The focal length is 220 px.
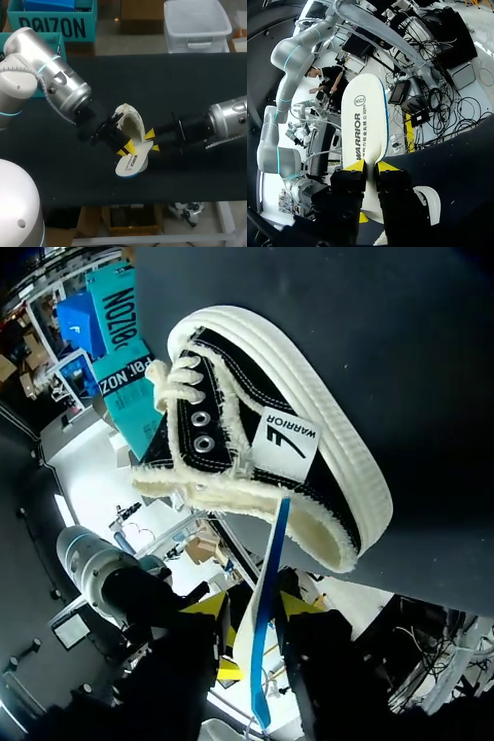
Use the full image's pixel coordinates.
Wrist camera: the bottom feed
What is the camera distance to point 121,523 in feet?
5.890

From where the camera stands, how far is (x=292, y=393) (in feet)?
0.386

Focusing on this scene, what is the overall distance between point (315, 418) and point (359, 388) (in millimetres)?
34

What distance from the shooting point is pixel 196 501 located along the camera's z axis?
176 millimetres

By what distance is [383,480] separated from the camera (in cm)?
12.1

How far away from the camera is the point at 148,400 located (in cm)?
39.1

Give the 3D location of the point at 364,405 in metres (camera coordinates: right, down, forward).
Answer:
(0.070, -0.054, 0.108)

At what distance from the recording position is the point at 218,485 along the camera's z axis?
4.30 inches

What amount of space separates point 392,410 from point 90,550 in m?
0.349

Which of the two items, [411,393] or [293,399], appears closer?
[411,393]

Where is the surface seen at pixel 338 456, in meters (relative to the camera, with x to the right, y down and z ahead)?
(0.053, -0.022, 0.117)

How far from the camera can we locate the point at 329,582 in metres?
2.339

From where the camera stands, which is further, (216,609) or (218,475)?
(218,475)

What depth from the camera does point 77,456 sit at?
2.896m

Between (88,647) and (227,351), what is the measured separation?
3878 millimetres

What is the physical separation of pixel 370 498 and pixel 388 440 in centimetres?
3.7

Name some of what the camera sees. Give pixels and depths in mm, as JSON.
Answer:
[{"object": "black shoe", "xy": [317, 469], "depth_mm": 118}]

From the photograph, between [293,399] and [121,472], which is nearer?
[293,399]
